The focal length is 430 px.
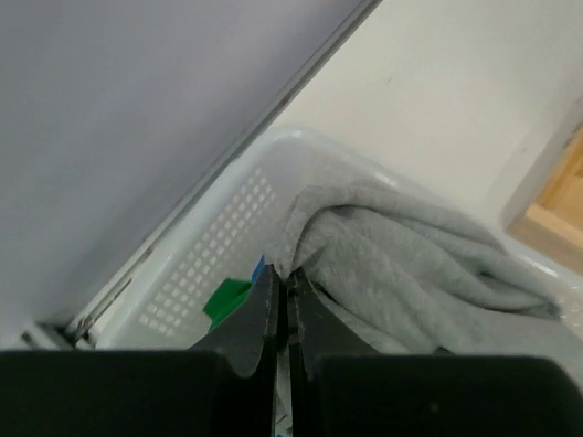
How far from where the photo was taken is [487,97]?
495mm

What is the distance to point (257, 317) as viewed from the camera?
9.8 centimetres

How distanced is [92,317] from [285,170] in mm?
272

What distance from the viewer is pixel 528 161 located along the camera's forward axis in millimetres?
461

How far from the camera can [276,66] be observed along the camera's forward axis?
1.712 ft

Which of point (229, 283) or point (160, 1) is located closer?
point (160, 1)

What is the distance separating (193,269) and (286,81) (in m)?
0.294

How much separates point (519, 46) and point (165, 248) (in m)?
0.475

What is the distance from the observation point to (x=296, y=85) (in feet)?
1.788

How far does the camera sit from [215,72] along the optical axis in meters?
0.440

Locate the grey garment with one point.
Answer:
(413, 276)

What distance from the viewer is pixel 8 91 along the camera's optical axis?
0.281m

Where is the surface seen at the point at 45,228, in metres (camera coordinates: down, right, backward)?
(0.009, -0.218, -0.380)

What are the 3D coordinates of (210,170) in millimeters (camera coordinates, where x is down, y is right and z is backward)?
(-57, -97, -517)

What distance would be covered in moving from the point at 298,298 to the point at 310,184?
0.296 m

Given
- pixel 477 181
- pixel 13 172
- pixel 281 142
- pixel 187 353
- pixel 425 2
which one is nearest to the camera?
pixel 187 353

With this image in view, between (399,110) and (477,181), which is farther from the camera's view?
(399,110)

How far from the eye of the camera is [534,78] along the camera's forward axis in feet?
1.637
